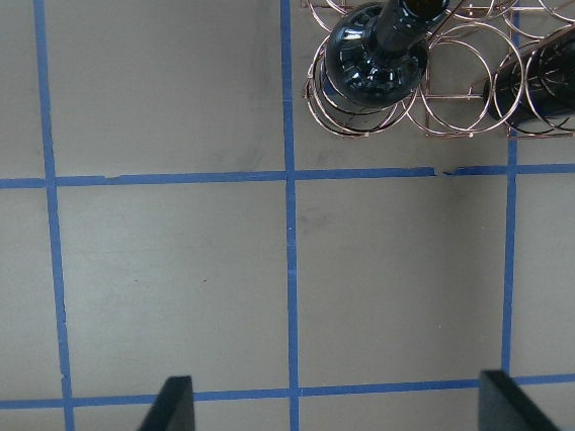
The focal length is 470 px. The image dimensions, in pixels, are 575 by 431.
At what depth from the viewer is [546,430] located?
0.360 feet

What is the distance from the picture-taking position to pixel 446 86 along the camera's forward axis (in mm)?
476

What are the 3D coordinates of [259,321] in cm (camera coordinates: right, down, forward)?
(-3.0, 11.4, 50.5)

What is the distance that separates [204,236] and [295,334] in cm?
14.3

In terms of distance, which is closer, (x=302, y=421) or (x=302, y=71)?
(x=302, y=71)

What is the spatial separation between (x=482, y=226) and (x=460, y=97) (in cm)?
13.8

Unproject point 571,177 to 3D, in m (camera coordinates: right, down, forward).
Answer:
(0.305, -0.041, 0.491)

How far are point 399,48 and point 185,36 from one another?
27.0 centimetres

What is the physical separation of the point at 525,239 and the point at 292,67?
0.310 m

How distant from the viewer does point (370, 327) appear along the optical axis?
0.508m

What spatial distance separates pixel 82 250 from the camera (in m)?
0.492

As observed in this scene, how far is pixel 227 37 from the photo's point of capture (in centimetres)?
46.7

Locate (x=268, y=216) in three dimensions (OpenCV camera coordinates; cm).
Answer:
(-2.0, 0.0, 49.1)

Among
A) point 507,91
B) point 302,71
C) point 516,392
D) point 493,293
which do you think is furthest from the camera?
point 493,293

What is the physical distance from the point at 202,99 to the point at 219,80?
0.025 metres

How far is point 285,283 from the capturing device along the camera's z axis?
0.500 metres

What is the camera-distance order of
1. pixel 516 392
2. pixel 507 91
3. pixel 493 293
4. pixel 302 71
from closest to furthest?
pixel 516 392, pixel 507 91, pixel 302 71, pixel 493 293

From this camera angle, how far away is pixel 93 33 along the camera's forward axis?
1.522ft

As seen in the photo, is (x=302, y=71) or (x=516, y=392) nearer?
(x=516, y=392)

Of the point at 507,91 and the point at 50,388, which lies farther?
the point at 50,388

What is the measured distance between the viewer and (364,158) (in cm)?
48.5

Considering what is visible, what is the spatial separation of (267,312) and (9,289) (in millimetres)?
270

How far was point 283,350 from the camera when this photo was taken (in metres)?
0.510
